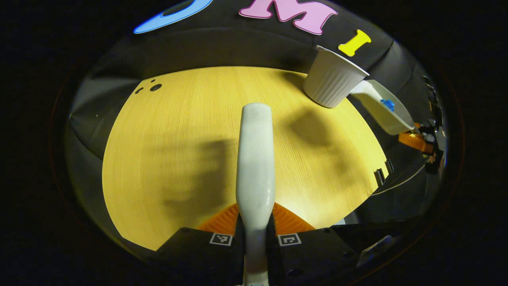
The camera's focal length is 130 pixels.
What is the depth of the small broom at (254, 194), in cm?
11.4
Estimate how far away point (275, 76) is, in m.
0.48
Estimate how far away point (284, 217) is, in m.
0.10
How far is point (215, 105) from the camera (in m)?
0.34
